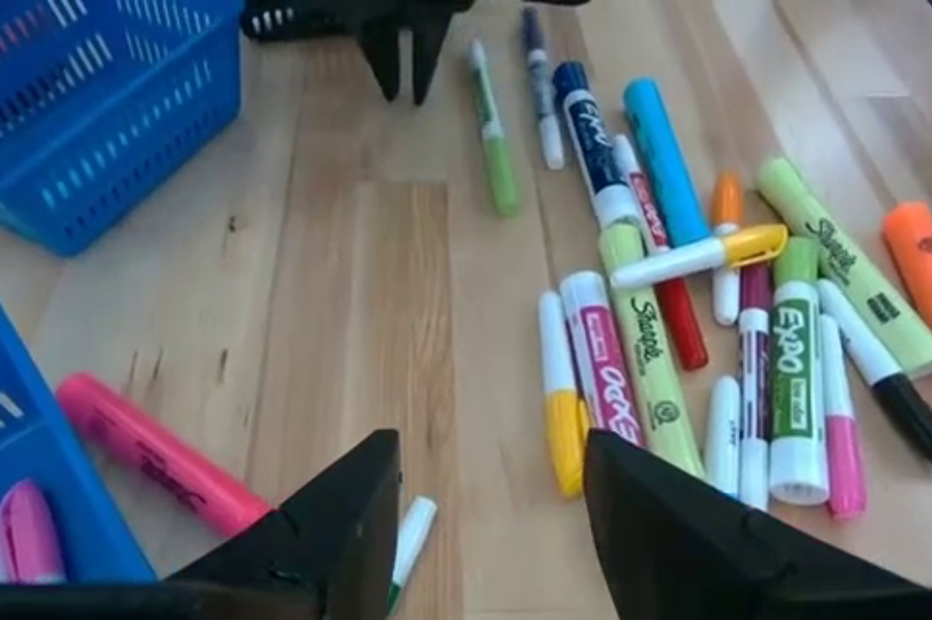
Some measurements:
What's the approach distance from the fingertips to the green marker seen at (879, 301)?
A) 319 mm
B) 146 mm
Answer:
B
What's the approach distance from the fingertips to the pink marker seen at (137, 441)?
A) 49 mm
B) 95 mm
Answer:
B
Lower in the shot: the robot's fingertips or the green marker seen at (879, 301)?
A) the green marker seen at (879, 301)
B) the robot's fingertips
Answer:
B
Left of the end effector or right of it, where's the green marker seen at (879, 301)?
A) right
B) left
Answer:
A
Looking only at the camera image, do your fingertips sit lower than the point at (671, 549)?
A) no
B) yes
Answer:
A
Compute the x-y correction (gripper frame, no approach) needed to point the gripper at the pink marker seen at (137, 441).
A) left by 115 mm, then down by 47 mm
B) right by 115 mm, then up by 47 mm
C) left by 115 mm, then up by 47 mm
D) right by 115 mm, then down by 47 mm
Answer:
A
